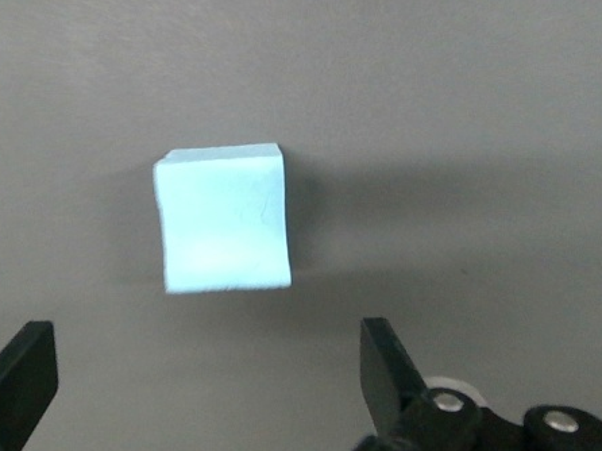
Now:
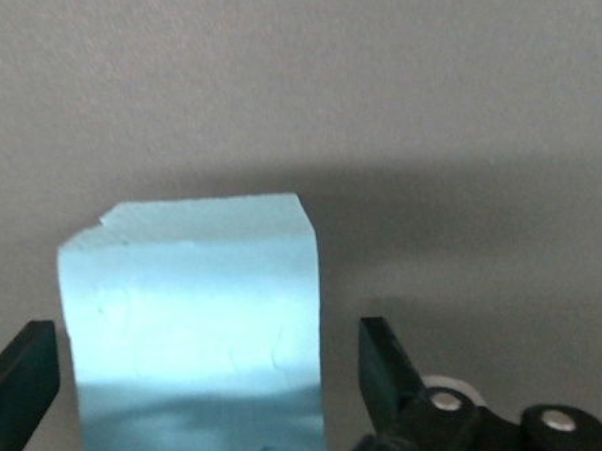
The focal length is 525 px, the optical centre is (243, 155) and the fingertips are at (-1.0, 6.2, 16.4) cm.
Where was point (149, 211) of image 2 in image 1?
[193, 152]
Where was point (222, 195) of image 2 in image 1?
[232, 144]
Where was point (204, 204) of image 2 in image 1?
[224, 149]
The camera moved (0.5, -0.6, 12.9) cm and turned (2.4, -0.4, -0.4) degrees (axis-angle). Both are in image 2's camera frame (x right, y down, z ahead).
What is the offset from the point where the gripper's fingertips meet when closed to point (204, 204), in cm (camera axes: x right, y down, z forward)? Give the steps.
Same point in image 1: (224, 149)
Lens distortion: small
With the camera's turn undone = (224, 149) rotated by (-2.4, 0.4, 0.4) degrees = (228, 171)
Parallax in y = 171 - 204 = -33 px
Pixels from centre = 171 - 155 = 16 px
Depth = (focal length * move down - pixels from centre * move ahead) / parallax = (525 * (-0.6) - 16 * 12.9) / (-33) = (-315 - 206.4) / (-33) = -521.4 / (-33) = 15.8 cm
Right of the camera = (x - centre x) * depth / focal length = (204 - 243) * 15.8 / 525 = -1.2 cm
Down from the camera = (y - centre y) * depth / focal length = (204 - 155) * 15.8 / 525 = 1.5 cm
Offset = (right, down, depth) - fingertips = (-1.2, 1.5, 15.8) - (-1.0, 6.2, 16.4) = (-0.2, -4.7, -0.6) cm
Would closing now pinch that exact spot? no
